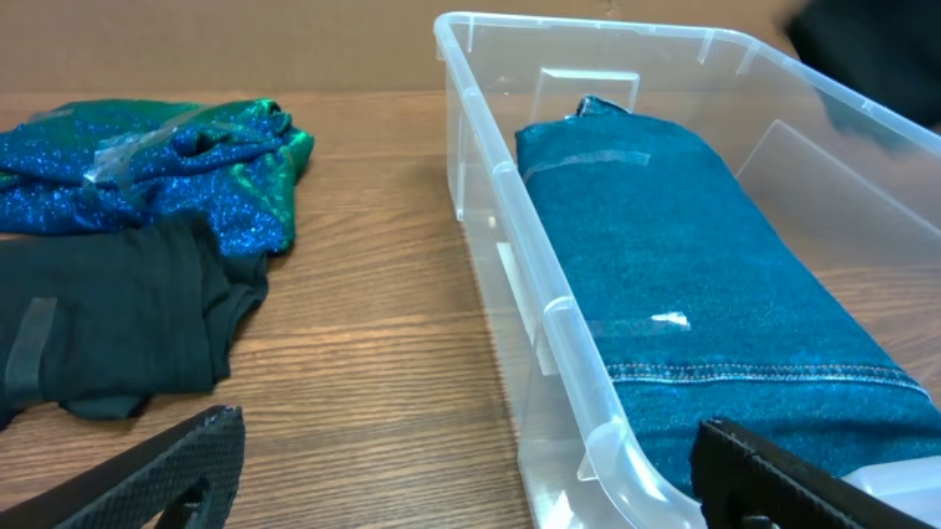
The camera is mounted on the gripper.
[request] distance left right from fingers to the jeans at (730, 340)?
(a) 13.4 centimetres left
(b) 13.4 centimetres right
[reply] b
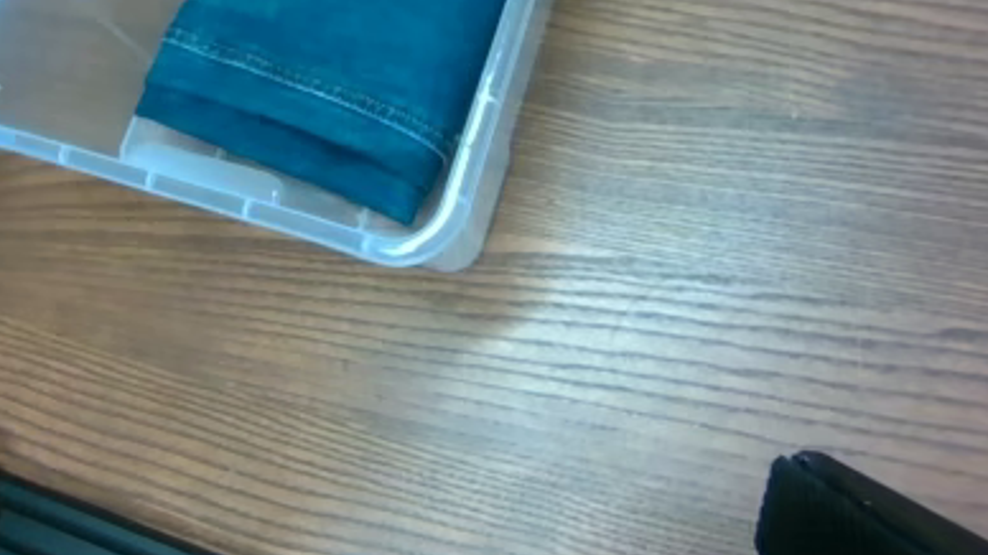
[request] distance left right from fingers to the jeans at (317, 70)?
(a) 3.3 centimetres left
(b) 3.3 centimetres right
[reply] a
